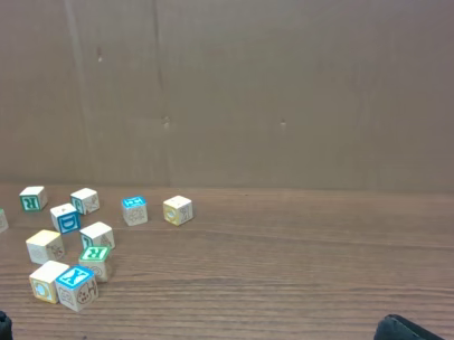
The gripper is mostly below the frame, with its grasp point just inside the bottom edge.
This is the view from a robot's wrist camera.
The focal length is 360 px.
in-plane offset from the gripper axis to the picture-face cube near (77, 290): 12.6 centimetres to the left, 16.1 centimetres down
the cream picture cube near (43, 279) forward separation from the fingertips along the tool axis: 23.4 centimetres
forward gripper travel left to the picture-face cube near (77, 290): 21.8 centimetres
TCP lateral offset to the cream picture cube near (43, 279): 16.7 centimetres to the left
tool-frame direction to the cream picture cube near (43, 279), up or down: down
